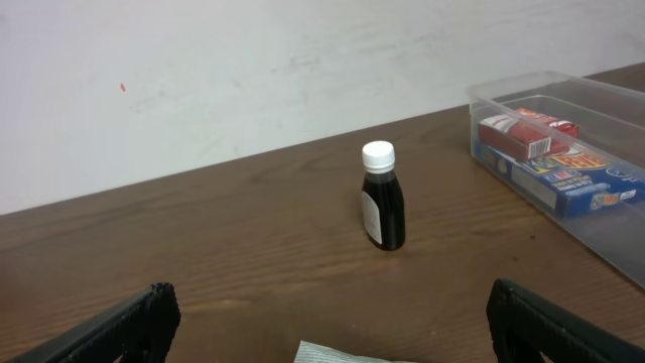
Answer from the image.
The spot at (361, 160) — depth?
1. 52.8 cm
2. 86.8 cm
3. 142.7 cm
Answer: 1.
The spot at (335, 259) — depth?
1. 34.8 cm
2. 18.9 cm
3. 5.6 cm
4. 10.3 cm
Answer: 1.
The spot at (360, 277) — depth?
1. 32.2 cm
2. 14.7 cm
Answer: 1.
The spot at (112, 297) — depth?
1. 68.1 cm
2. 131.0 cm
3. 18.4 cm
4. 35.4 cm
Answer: 4.
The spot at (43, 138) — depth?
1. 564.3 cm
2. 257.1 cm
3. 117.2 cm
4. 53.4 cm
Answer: 4.
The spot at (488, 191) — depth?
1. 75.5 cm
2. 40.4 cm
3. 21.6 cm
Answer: 2.
